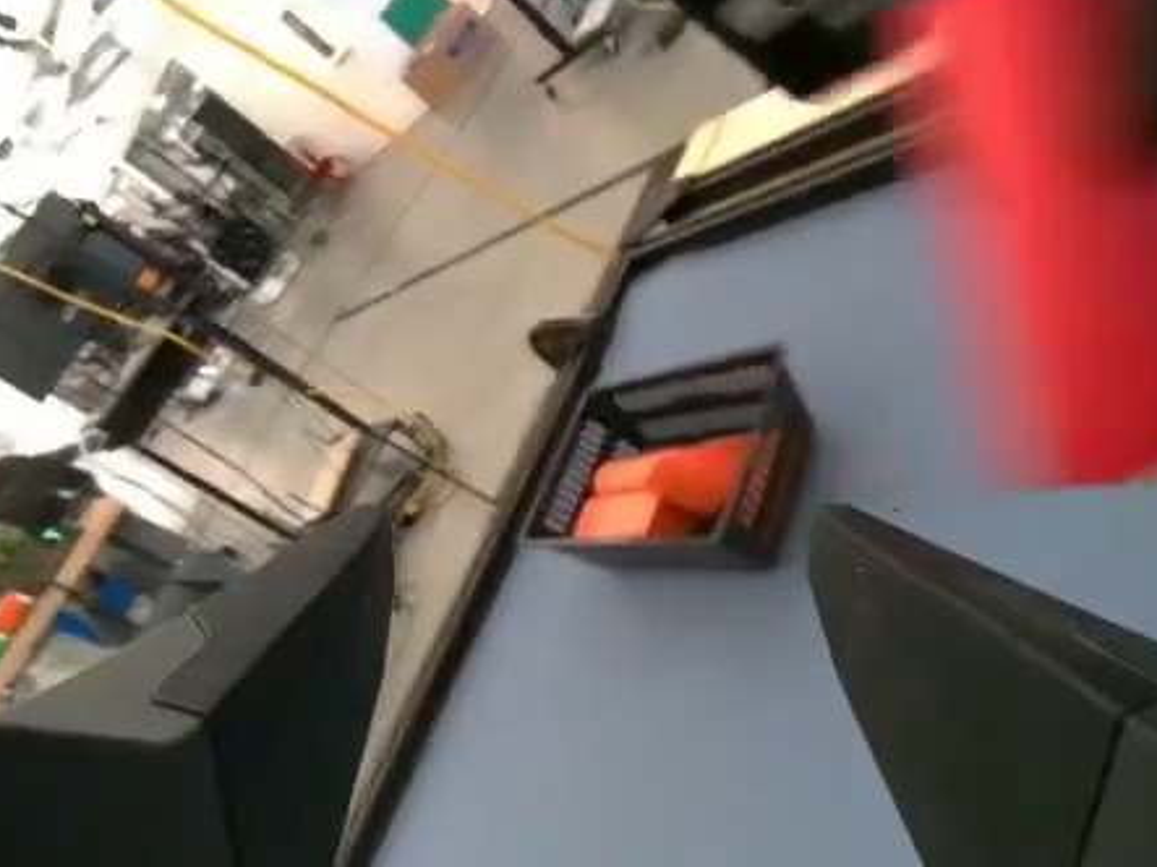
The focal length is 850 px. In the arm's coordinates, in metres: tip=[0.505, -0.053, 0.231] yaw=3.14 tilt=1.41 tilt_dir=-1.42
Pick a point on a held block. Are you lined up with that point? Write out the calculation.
Held block: at (1064, 215)
Spot straight below the gripper: below the image
Offset right in the image ≈ 0.068 m
Offset up in the image ≈ 0.017 m
Image right, in the arm's axes = (cos(yaw), sin(yaw)) = (cos(3.14), sin(3.14)) = (-1.000, 0.002)
Image up, in the arm's axes = (-sin(yaw), cos(yaw)) = (-0.002, -1.000)
Move = offset right * image right + offset up * image up = 0.068 * (-1.000, 0.002) + 0.017 * (-0.002, -1.000) = (-0.068, -0.017) m
Goal = tip + move = (0.505, -0.053) + (-0.068, -0.017) = (0.437, -0.070) m
Length of the move = sqrt((-0.068)^2 + (-0.017)^2) = 0.070 m
Lined up (within 0.02 m)? 0.070 >= 0.02, so no
